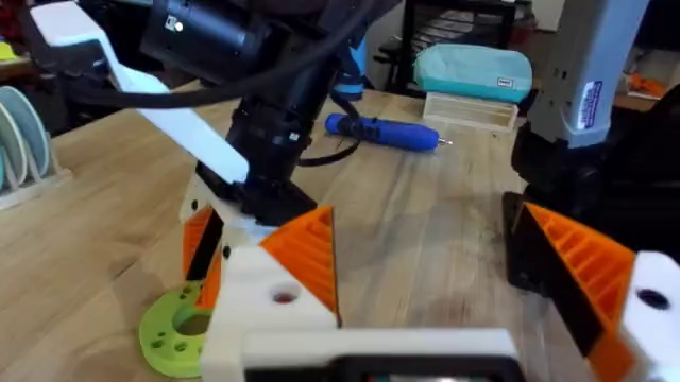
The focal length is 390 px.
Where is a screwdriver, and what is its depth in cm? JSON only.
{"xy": [411, 137], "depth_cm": 67.1}
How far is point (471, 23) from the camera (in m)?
1.62
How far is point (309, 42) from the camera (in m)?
0.26
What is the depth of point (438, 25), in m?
1.69
